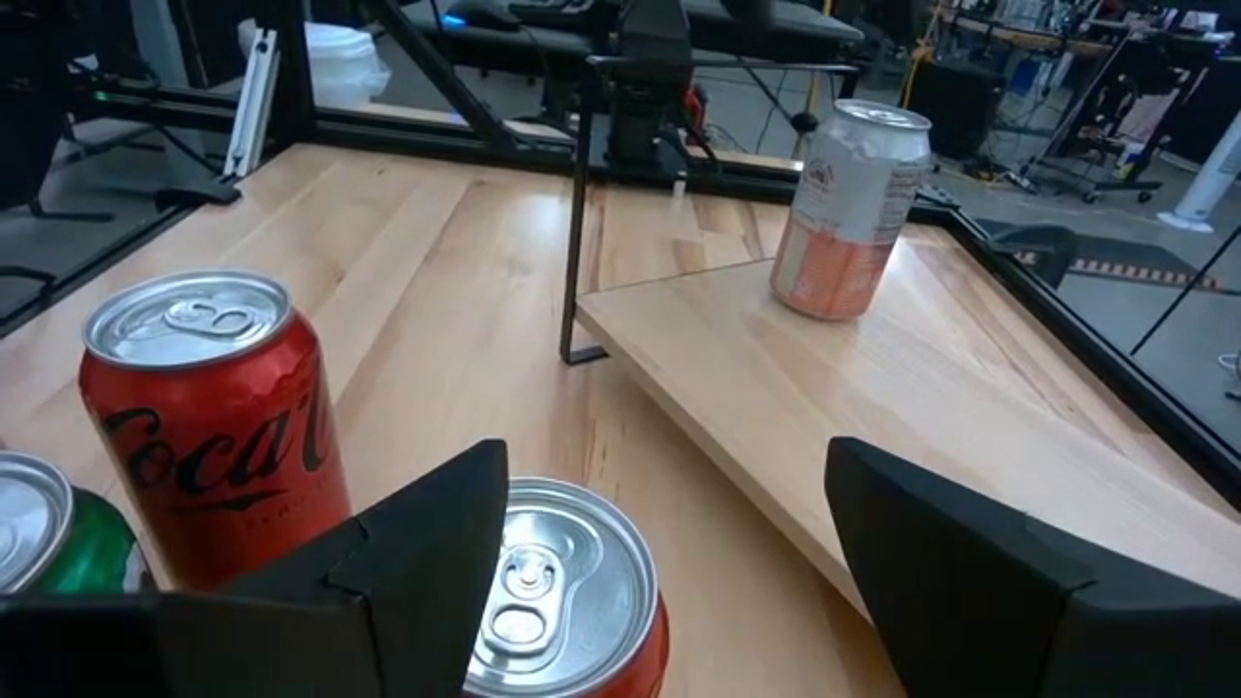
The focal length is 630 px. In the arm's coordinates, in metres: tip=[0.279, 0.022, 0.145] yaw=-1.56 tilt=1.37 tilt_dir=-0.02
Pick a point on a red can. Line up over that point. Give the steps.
Red can: at (553, 594)
Spot straight below the gripper: (645, 599)
Offset right in the image: about -0.019 m
Offset up in the image: about -0.001 m
Image right, in the arm's axes = (cos(yaw), sin(yaw)) = (cos(-1.56), sin(-1.56)) = (0.011, -1.000)
Image up, in the arm's axes = (-sin(yaw), cos(yaw)) = (1.000, 0.011)
Move = offset right * image right + offset up * image up = -0.019 * (0.011, -1.000) + (-0.001) * (1.000, 0.011) = (-0.001, 0.019) m
New position = tip + move = (0.279, 0.022) + (-0.001, 0.019) = (0.278, 0.041) m
Distance to move = sqrt((-0.001)^2 + 0.019^2) = 0.019 m
Lined up before moving (within 0.02 m)? 0.019 < 0.02, so yes
